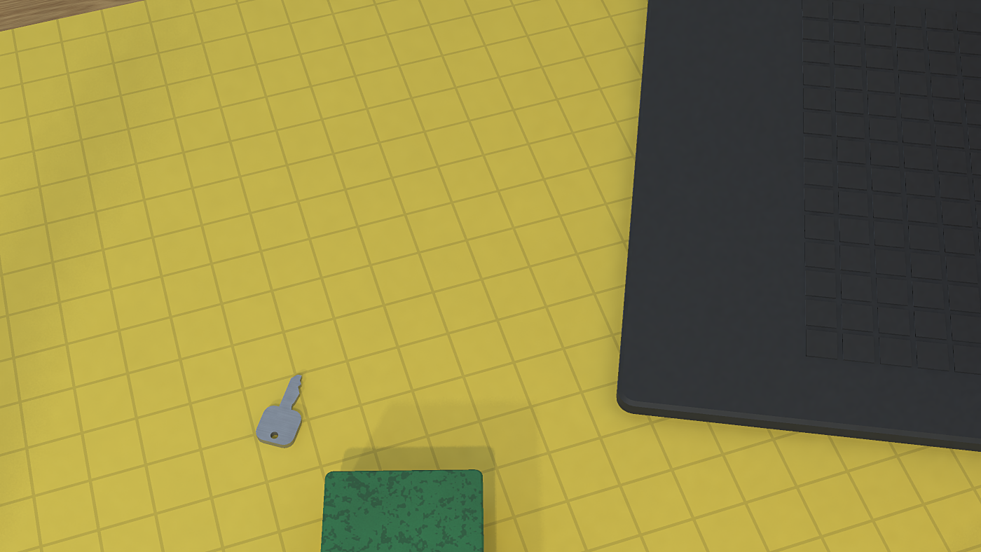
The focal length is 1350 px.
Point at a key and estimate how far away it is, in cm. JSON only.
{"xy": [282, 419], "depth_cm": 68.5}
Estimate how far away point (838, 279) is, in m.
0.725
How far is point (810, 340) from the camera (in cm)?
70.2
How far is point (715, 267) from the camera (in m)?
0.729
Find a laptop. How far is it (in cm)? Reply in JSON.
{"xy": [808, 219], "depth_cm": 74.7}
